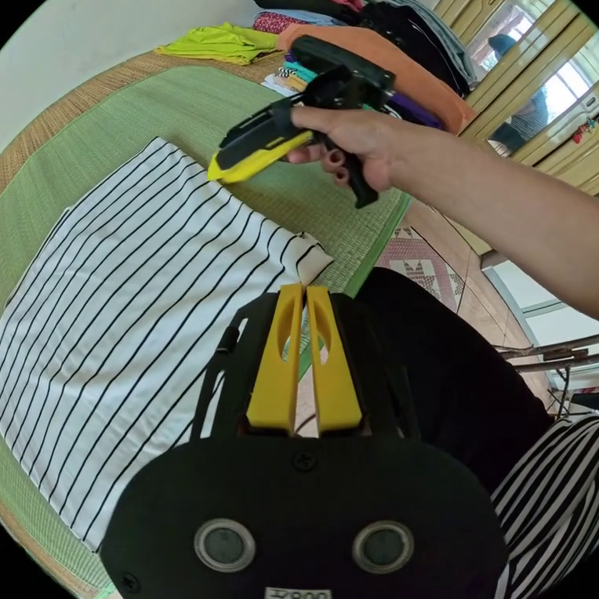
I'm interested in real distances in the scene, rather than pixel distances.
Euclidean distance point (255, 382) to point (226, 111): 30.7 cm
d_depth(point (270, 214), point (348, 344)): 12.1 cm
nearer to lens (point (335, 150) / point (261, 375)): point (261, 375)
